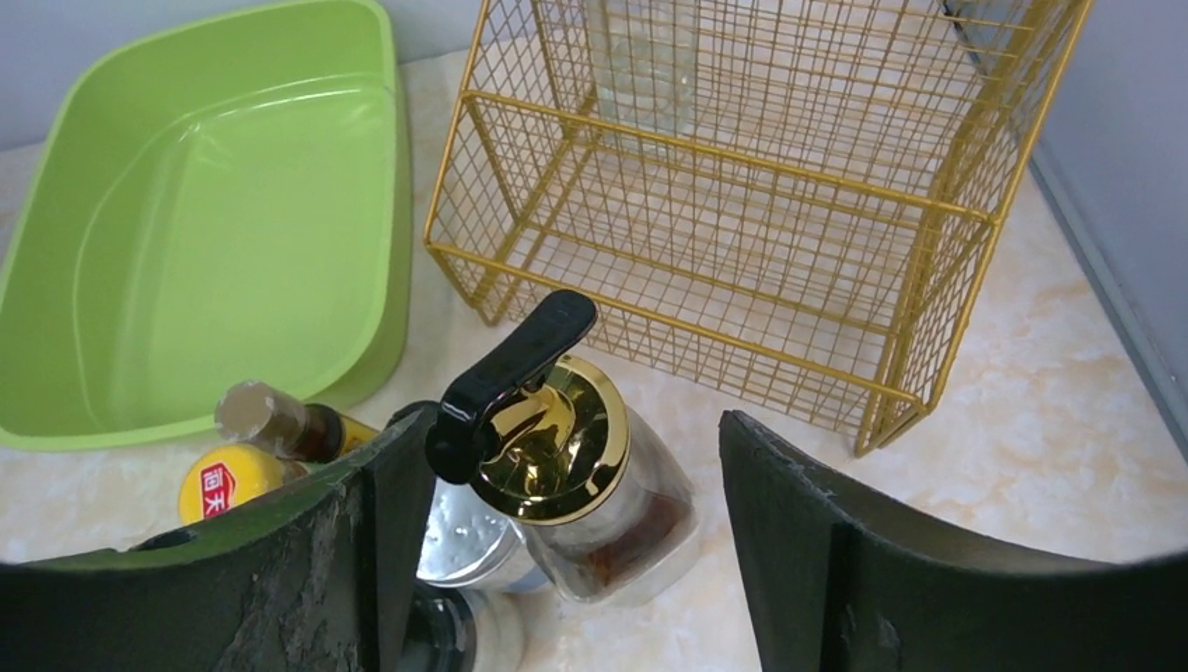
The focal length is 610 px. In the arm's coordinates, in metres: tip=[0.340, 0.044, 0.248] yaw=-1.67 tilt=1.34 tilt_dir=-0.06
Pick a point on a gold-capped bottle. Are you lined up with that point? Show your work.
Gold-capped bottle: at (538, 437)
Going straight down, the gripper lands at: (578, 423)
Gap right in the image ≈ -0.002 m
Gap up in the image ≈ -0.014 m
Image right, in the arm's axes = (cos(yaw), sin(yaw)) = (cos(-1.67), sin(-1.67)) = (-0.099, -0.995)
Image up, in the arm's axes = (-sin(yaw), cos(yaw)) = (0.995, -0.099)
Move = gap right · image right + gap up · image up = -0.002 · (-0.099, -0.995) + (-0.014) · (0.995, -0.099) = (-0.014, 0.003) m
Goal = tip + move = (0.340, 0.044) + (-0.014, 0.003) = (0.326, 0.047) m
Distance to move = √((-0.014)² + 0.003²) = 0.014 m
Lined up (within 0.02 m)? 0.014 < 0.02, so yes
